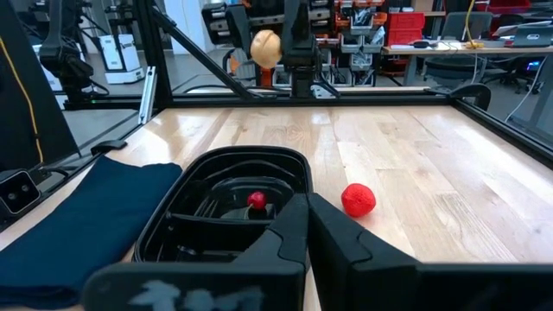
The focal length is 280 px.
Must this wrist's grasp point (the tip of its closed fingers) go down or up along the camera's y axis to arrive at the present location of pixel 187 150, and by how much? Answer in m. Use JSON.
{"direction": "up", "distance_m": 0.028}

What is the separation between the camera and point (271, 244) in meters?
0.07

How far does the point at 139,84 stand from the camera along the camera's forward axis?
3.47 meters

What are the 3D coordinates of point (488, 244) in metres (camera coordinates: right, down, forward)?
(0.219, 0.091, 0.288)

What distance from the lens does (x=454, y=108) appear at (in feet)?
2.14

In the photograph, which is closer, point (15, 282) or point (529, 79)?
point (15, 282)

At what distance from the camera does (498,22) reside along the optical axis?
9.531 feet

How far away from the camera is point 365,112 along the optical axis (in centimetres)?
64.1

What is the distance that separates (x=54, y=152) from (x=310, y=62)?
2132mm

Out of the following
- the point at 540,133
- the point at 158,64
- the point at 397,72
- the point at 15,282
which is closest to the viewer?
the point at 15,282

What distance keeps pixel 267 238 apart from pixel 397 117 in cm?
61.4

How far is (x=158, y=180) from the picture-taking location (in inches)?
15.76

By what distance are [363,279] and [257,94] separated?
2.208ft

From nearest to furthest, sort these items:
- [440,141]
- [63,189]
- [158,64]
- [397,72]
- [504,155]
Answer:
[63,189], [504,155], [440,141], [158,64], [397,72]

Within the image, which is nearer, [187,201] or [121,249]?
[121,249]

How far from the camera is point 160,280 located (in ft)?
0.12

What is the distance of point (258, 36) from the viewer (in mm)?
336

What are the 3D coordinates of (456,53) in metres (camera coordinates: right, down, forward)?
(1.245, -0.716, 1.926)

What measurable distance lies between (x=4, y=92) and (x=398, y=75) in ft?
11.38

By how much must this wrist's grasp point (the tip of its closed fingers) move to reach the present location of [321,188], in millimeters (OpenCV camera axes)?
(51, 26, 276)

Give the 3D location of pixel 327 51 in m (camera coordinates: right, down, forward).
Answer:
(0.372, -0.771, 2.055)

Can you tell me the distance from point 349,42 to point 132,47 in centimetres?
277.7

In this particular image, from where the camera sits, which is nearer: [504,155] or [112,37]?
[504,155]

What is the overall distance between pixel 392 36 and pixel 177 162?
2.12 m

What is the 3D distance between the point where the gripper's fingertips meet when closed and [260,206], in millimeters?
233

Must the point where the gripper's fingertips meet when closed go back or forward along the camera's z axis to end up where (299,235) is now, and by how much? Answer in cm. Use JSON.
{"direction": "back", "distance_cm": 3.9}

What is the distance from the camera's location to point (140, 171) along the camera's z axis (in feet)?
1.35
